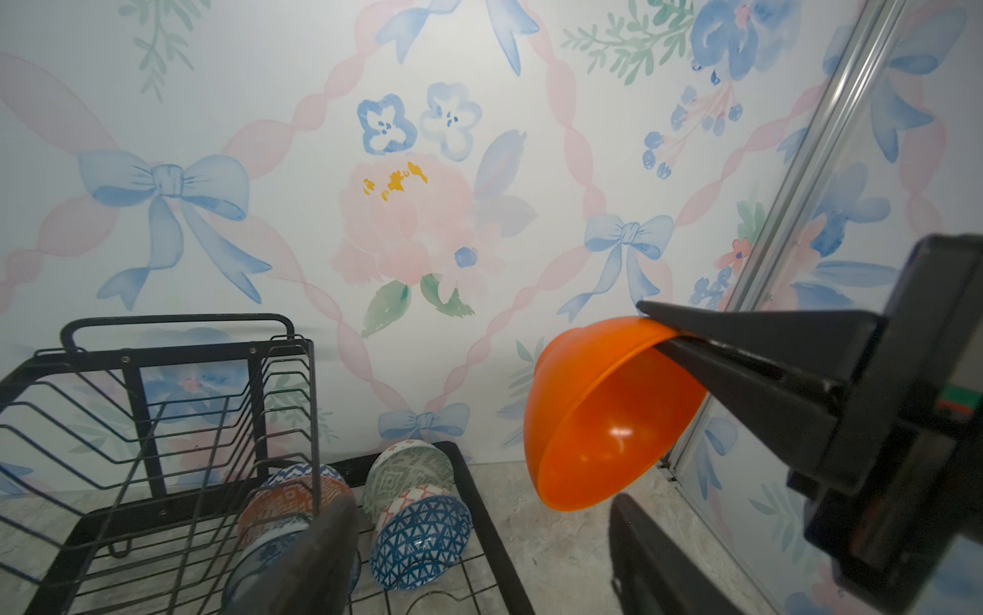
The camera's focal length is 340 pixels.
Quick one: lateral offset from the jaws to the plain orange bowl @ (600, 416)?
Taken left-right from the claw, the plain orange bowl @ (600, 416) is located 7.6 cm to the right.

What is the projected distance from the fingertips to the plain orange bowl @ (600, 416) along the approach direction?
Along where the gripper points, the separation between its tips and the plain orange bowl @ (600, 416) is 10.5 cm.

